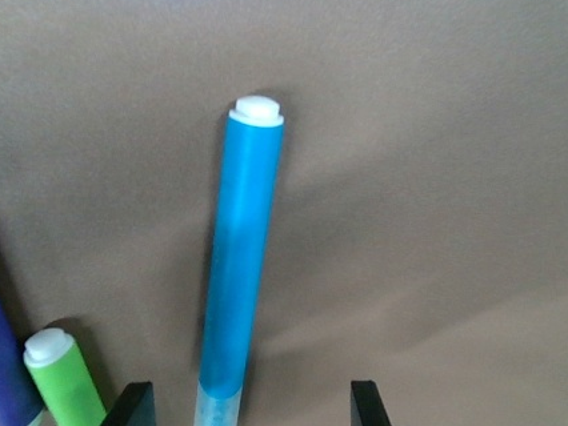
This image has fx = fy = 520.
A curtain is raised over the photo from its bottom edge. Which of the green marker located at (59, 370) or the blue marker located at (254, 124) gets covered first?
The green marker

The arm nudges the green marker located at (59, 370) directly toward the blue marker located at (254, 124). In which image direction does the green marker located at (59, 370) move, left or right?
Right

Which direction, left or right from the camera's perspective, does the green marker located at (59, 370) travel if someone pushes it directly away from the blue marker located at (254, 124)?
Left

